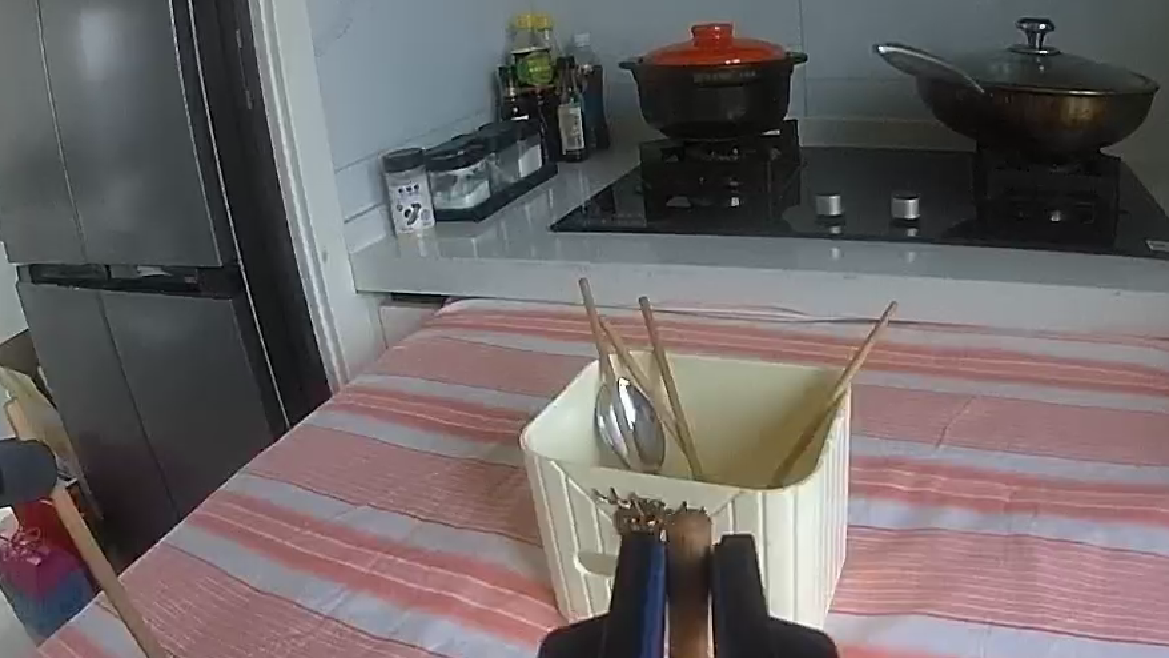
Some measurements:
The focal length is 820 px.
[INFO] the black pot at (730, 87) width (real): 8.1 inches.
